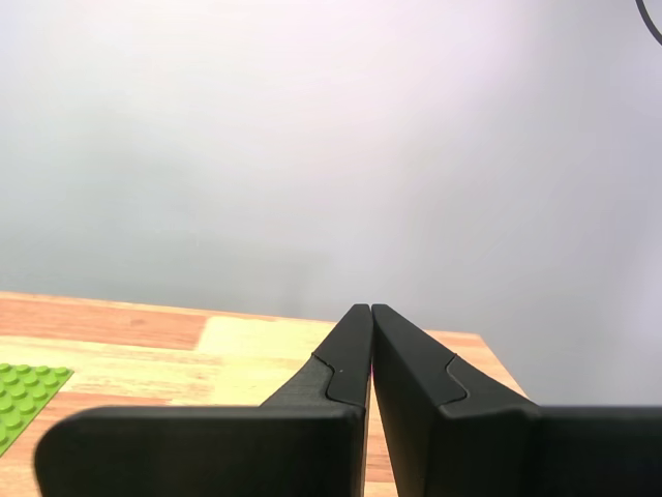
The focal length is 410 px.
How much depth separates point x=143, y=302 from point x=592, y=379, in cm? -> approximately 18.5 cm
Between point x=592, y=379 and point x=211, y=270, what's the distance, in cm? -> approximately 117.4 cm
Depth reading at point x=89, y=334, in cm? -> approximately 43.6 cm
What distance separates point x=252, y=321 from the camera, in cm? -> approximately 51.3 cm
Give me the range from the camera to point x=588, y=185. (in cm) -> approximately 104.6 cm
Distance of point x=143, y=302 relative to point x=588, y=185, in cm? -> approximately 119.2 cm
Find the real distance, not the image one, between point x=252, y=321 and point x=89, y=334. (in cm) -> approximately 17.8 cm
